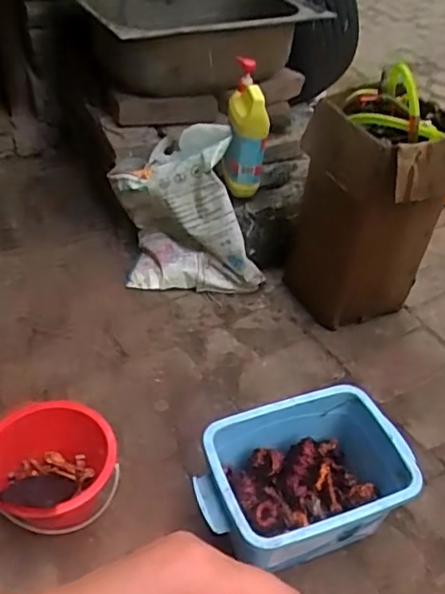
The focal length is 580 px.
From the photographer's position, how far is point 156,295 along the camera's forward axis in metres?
1.255

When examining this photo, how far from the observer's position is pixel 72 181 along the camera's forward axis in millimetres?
1556

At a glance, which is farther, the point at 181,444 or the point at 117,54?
the point at 117,54

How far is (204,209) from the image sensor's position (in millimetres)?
1201

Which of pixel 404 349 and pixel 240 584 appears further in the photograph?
pixel 404 349

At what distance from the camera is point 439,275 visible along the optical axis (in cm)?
136.2

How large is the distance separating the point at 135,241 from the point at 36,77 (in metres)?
0.517

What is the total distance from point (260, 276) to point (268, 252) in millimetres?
72

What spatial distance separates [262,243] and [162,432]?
48.8 centimetres

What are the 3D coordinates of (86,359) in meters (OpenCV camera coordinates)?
(-0.262, 0.120, 1.109)

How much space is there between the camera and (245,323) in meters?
1.225

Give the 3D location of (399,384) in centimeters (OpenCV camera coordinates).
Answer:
(33.6, 16.8, 111.1)

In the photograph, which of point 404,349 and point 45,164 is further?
point 45,164

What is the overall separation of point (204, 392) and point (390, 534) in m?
0.398

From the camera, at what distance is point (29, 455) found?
86.6cm

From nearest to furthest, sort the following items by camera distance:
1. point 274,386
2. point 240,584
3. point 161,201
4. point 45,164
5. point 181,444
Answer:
point 240,584 → point 181,444 → point 274,386 → point 161,201 → point 45,164

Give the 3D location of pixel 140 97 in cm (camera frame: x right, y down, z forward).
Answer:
(-17.6, -42.8, 125.8)

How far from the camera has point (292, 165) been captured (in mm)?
1333

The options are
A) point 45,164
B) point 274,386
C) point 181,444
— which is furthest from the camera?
point 45,164

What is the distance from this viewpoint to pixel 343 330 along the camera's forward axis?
1225mm

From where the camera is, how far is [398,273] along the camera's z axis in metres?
1.153

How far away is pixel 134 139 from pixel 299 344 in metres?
0.566

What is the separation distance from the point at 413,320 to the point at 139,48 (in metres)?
0.782
